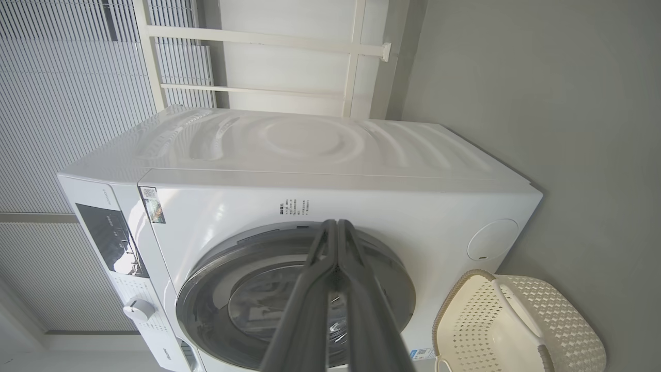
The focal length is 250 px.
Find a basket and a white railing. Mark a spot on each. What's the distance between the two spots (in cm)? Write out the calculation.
Basket: pixel (497, 340), depth ≈ 58.8 cm
White railing: pixel (150, 31), depth ≈ 97.2 cm
Gap in the image plane ≈ 149.1 cm
Depth gap = 97.2 - 58.8 = 38.4 cm
Total distance = √(gap in the image plane² + depth gap²) = √(149.1² + 38.4²) = 154.0 cm
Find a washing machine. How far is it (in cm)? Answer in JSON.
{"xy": [207, 192], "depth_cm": 38.5}
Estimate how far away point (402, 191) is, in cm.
42.0
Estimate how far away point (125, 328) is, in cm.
202.9
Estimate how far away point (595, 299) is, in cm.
38.6
